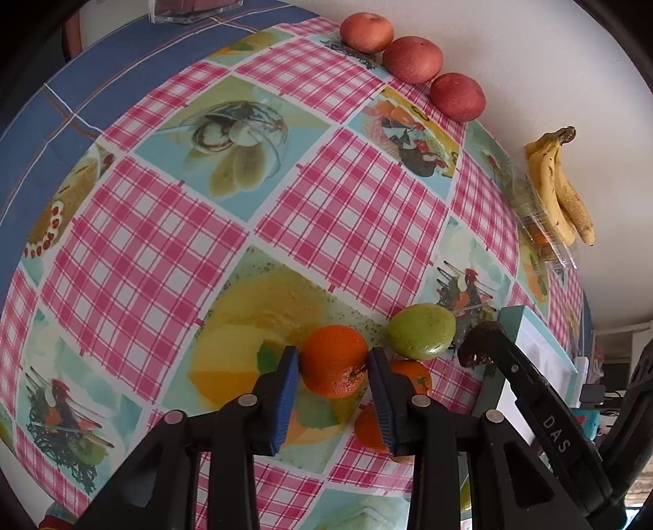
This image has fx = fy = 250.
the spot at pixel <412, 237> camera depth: 7.5 inches
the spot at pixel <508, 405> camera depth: 8.2 inches
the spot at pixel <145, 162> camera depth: 4.9 inches
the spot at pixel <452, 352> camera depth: 7.5 inches
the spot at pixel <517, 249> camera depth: 9.7 inches
